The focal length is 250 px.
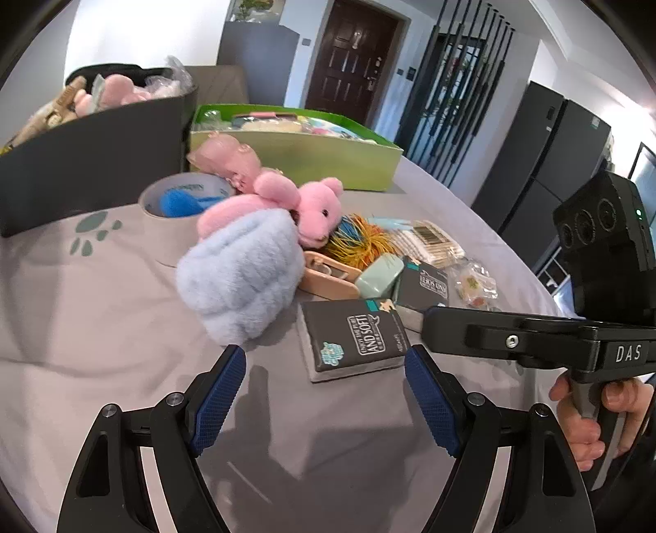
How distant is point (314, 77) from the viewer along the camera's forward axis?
1.984 metres

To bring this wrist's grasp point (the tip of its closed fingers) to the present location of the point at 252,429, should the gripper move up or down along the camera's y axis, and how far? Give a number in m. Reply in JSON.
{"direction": "down", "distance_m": 0.041}

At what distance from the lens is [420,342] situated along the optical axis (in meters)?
0.174

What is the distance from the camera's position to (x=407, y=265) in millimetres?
200

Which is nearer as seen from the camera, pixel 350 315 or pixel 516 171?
pixel 350 315

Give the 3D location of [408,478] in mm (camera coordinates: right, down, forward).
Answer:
(46, 111, 103)

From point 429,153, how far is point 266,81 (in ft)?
5.787

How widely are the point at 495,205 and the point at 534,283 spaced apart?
2083 millimetres

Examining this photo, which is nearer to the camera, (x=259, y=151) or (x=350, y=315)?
(x=350, y=315)

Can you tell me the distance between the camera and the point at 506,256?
13.03 inches

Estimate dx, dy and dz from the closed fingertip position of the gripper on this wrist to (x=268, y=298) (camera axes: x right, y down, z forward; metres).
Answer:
(-0.031, -0.025, 0.005)

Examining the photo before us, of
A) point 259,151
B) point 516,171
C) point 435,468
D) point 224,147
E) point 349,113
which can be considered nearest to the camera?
point 435,468

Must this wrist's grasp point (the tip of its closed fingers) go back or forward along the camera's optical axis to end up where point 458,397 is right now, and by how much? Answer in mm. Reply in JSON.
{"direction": "back", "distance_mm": 63}

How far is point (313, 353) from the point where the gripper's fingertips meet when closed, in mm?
8

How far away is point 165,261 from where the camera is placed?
0.536 ft

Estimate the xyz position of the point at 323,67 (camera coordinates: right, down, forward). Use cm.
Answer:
(-2.2, -219.9, 192.1)

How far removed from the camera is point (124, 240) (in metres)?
0.170

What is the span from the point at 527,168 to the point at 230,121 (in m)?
2.276

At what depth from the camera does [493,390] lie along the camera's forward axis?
0.156m

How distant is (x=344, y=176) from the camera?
0.300 m

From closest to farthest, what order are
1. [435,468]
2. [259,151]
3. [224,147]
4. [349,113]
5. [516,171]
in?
1. [435,468]
2. [224,147]
3. [259,151]
4. [516,171]
5. [349,113]

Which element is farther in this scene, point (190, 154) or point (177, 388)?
point (190, 154)

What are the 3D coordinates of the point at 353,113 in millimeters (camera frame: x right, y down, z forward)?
(328, -1938, 2467)

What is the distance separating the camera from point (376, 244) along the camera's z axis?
19.7 cm

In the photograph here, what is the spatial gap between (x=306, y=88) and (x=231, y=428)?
111.44 inches

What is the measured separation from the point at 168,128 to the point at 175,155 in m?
0.031

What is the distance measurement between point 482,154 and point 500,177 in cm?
32.2
